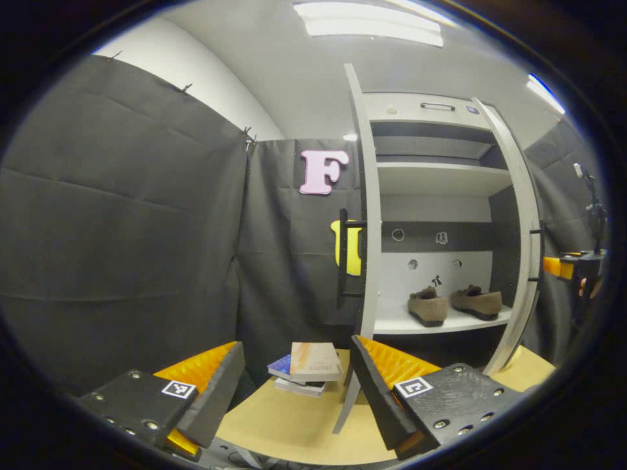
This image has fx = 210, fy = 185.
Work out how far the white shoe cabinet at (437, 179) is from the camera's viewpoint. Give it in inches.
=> 21.5 inches.
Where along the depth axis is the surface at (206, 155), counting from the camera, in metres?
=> 0.913 metres.
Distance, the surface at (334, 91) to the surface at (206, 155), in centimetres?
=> 185.3 centimetres.
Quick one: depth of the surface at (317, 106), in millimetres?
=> 2154 millimetres.
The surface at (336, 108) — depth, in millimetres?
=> 2173 millimetres.
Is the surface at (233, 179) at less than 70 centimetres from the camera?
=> No.
